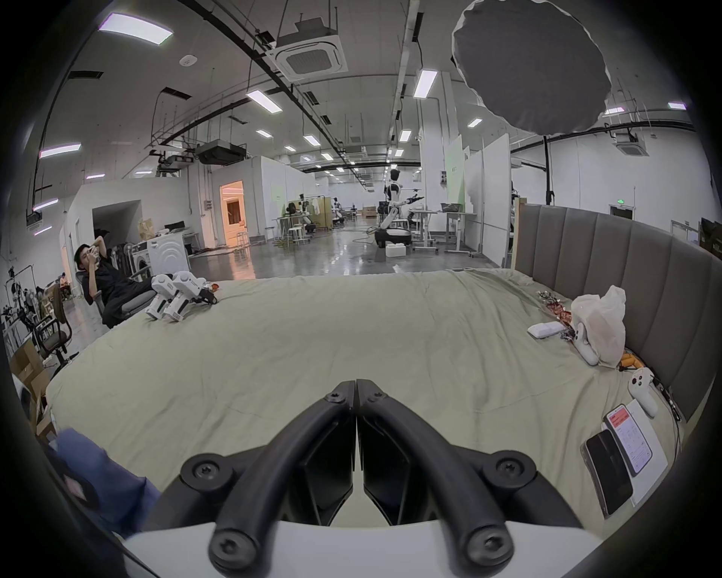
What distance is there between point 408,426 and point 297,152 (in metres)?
8.31

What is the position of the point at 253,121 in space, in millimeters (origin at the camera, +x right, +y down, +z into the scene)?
(-3475, -5417, 4888)

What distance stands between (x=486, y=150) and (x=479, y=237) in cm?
140.4

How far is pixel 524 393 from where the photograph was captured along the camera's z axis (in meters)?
0.29

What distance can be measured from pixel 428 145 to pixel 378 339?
608.5 centimetres

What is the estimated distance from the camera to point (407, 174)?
6246mm

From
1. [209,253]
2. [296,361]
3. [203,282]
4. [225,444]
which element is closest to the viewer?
[225,444]

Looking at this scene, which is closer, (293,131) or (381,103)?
(381,103)

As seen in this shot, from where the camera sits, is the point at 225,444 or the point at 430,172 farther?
the point at 430,172

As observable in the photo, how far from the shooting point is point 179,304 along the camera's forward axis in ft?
2.10

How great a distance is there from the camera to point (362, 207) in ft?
21.78

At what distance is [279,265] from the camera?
141.84 inches

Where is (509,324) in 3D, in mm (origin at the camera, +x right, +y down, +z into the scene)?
(412, 96, 500)

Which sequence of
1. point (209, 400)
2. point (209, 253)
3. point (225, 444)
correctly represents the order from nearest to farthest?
point (225, 444) → point (209, 400) → point (209, 253)

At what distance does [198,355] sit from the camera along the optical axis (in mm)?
436

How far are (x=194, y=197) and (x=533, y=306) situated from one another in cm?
843.7

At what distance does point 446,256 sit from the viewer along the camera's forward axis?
10.751ft

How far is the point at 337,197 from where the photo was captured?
6652 millimetres

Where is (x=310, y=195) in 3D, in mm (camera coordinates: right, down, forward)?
(-1736, -3173, 6634)

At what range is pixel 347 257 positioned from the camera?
3711 mm

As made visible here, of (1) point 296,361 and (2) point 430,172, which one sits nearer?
(1) point 296,361

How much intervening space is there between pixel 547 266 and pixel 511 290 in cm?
22.7

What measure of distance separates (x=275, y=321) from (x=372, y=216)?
652.7 centimetres
